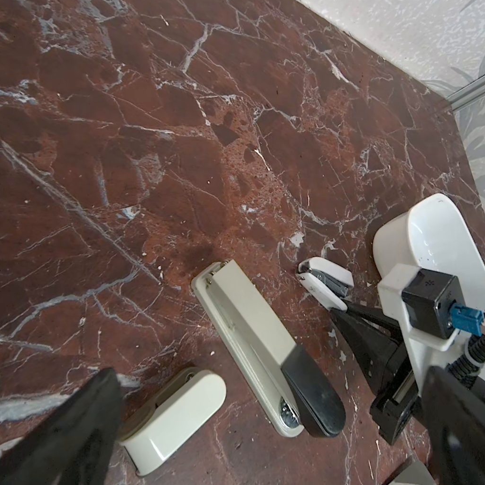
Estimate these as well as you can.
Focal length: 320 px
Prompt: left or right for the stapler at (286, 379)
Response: right

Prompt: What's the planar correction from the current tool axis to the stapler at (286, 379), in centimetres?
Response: right: 1.4 and down: 12.6

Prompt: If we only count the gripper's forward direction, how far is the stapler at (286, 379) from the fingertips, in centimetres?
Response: 9.4

